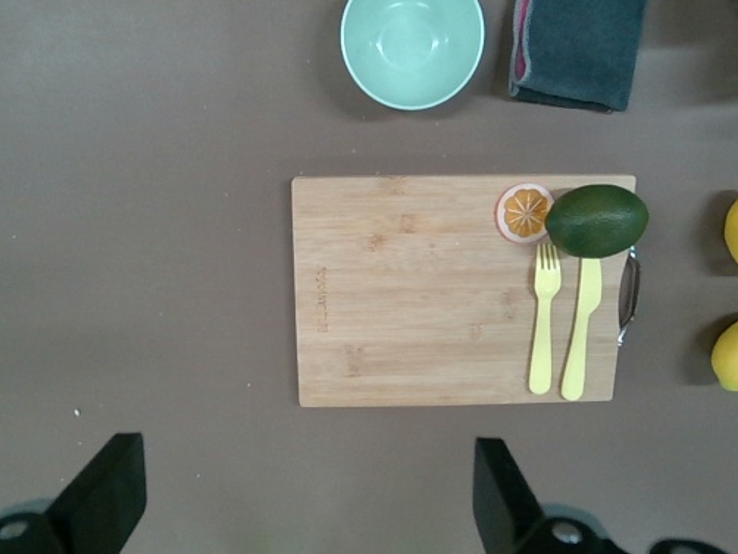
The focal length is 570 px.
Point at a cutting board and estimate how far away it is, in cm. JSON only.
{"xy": [466, 288], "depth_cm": 56.2}
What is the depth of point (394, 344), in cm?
57.5
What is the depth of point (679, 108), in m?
0.54
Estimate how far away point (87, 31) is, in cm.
51.8
